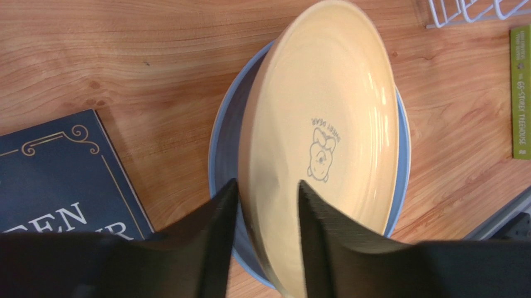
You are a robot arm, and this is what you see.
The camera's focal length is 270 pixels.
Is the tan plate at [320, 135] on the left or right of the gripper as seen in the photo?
My answer: right.
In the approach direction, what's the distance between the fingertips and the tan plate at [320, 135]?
About 4 cm along the axis.
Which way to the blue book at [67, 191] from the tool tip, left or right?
I'd say left.
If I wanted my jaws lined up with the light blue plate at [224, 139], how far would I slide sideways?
3 cm left, more or less.
